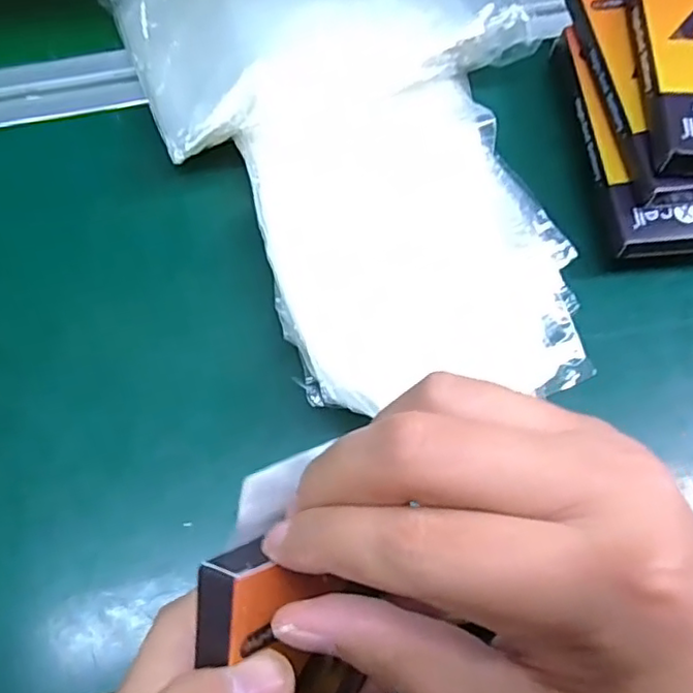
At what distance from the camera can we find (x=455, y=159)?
0.350 meters

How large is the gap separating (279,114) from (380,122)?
2.09 inches

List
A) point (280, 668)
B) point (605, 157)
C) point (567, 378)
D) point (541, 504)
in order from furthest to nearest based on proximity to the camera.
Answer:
point (605, 157), point (567, 378), point (280, 668), point (541, 504)

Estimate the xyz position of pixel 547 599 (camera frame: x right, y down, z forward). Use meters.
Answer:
(0.036, 0.046, 0.110)

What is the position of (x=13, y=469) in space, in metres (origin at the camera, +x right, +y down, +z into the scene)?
(-0.151, 0.056, 0.274)

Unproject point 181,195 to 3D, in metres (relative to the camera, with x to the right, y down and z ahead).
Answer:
(-0.089, -0.077, 0.348)

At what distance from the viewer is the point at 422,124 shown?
35.1 cm

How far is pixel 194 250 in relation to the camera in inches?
13.21

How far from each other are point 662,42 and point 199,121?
220mm

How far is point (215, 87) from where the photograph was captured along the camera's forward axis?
33.0 cm

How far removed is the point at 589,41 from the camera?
1.169 ft

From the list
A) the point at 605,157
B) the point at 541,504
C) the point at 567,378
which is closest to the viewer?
the point at 541,504

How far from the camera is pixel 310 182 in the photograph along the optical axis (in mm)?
333

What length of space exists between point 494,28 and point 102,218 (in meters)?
0.224

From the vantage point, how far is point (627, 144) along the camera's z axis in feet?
1.079

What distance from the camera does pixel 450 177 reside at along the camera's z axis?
13.75 inches

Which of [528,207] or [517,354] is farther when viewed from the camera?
[528,207]

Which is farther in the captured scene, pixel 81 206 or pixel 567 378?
pixel 81 206

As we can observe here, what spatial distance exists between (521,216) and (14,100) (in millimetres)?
286

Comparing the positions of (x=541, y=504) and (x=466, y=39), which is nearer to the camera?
(x=541, y=504)

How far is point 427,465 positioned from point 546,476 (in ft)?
0.076

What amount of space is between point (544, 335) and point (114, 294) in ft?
0.700

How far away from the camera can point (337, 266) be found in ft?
1.036
